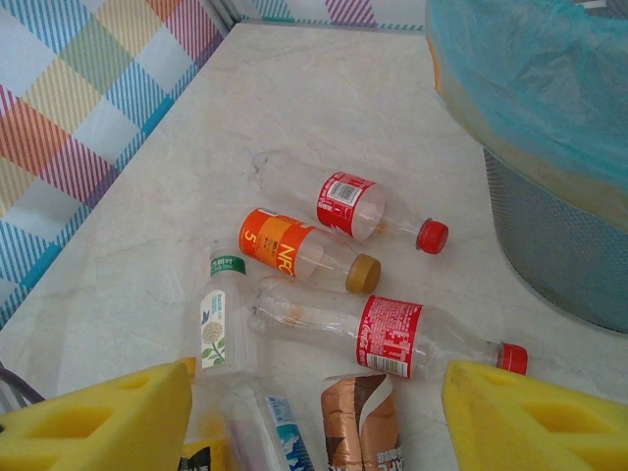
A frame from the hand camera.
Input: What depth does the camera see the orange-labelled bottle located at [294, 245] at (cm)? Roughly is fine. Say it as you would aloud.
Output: thirty-nine centimetres
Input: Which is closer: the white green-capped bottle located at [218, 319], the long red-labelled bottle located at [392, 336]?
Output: the long red-labelled bottle
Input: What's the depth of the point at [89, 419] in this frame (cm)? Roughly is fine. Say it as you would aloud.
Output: seven centimetres
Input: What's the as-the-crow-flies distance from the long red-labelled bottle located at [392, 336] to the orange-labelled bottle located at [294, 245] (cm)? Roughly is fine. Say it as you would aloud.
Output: thirteen centimetres
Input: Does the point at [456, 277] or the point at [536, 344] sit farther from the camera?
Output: the point at [456, 277]
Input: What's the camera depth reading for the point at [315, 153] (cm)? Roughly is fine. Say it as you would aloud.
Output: fifty-one centimetres
